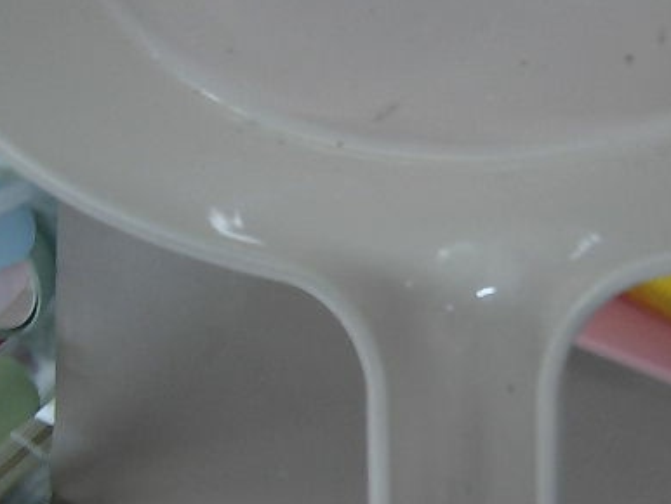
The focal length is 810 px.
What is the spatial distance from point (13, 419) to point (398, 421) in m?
0.716

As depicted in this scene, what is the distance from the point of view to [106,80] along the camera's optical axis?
0.158 m

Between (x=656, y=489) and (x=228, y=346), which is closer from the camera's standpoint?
(x=656, y=489)

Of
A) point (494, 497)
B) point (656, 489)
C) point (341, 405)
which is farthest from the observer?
point (341, 405)

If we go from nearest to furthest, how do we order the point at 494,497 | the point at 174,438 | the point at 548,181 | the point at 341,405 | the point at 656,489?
the point at 494,497 → the point at 548,181 → the point at 656,489 → the point at 341,405 → the point at 174,438

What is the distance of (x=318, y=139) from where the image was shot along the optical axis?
0.541ft

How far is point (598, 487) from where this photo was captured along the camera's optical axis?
0.583m

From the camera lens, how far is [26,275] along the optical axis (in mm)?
775

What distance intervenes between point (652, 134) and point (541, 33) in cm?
2.9

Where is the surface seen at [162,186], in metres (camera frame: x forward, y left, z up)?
(0.140, 0.029, 0.011)

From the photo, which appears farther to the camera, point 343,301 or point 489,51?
point 489,51

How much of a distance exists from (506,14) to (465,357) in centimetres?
6.9

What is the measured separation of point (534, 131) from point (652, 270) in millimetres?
48

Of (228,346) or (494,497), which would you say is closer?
(494,497)

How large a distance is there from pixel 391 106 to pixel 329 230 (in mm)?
37

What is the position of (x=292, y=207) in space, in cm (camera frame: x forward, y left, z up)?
(14.3, 0.7, 0.8)

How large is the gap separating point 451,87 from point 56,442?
70.6cm

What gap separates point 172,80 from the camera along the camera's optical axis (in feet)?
0.555

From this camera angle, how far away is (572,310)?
0.386 feet

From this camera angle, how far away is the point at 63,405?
0.748m

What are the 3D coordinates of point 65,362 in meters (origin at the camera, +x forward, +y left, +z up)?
(0.724, 0.236, -0.097)

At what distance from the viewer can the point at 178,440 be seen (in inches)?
28.15

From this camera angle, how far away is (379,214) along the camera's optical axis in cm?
14.2
